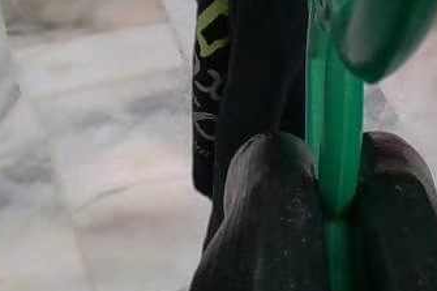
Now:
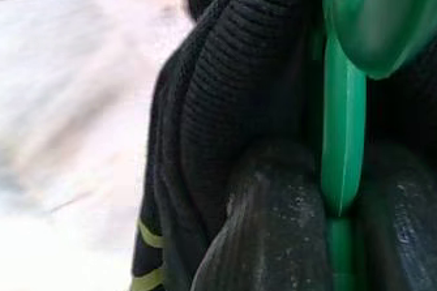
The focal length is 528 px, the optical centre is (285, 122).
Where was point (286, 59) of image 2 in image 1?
moved
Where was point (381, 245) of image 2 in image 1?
on the gripper
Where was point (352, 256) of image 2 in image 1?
on the gripper
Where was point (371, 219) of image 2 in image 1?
on the gripper
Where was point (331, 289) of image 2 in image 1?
on the gripper
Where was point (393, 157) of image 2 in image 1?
on the gripper
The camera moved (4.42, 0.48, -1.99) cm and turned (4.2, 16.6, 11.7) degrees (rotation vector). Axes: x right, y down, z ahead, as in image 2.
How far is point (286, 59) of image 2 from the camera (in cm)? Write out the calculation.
Match in image 1: it moved, so can't triangulate
Estimated depth ≈ 8.6 cm
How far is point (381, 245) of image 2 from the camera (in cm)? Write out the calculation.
Match in image 1: it moves with the camera, so can't triangulate
Estimated depth ≈ 6.3 cm
